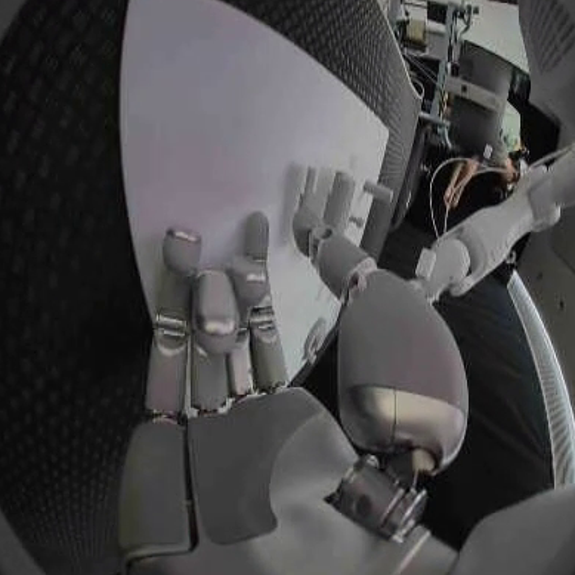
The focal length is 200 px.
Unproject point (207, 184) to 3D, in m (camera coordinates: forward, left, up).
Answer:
(0.093, 0.042, 0.043)

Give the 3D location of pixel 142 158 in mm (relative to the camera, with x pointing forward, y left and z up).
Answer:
(62, 61, 42)

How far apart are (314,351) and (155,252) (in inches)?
12.67

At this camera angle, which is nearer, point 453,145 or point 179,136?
point 179,136

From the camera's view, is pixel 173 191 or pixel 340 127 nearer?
pixel 173 191

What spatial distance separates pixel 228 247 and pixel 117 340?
82mm

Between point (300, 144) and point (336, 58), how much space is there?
0.08 metres

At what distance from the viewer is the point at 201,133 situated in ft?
0.26

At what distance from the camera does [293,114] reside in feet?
0.37

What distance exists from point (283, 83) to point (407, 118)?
18.41 inches

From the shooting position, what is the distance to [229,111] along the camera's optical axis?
83 mm

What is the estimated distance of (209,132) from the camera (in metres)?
0.08

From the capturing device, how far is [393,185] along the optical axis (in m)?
0.48

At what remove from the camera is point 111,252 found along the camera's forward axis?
0.223 feet

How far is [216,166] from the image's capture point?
0.302 ft

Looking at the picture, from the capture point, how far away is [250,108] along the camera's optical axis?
9.0cm

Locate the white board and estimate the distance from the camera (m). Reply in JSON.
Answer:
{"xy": [222, 116], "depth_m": 0.081}

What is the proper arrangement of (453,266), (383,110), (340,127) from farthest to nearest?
(453,266) → (383,110) → (340,127)
